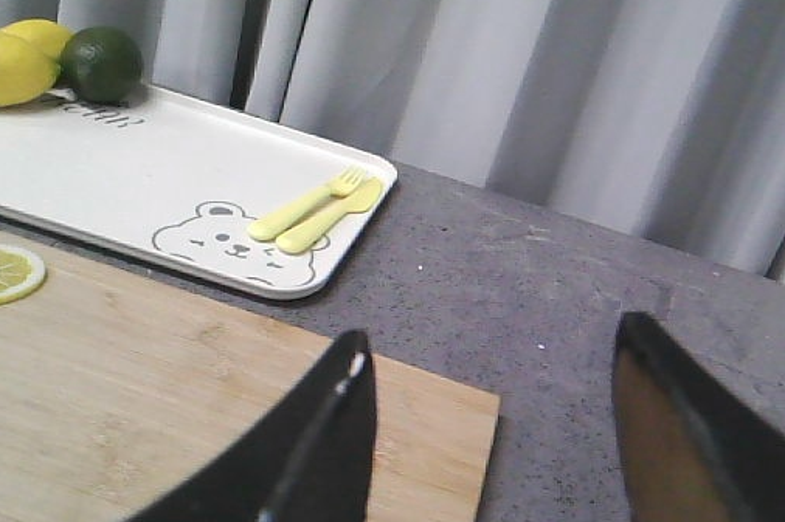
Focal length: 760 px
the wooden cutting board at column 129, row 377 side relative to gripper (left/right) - left
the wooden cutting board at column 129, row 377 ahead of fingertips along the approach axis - 230 millimeters
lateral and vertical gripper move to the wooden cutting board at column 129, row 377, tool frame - 186 millimeters left and 165 millimeters down
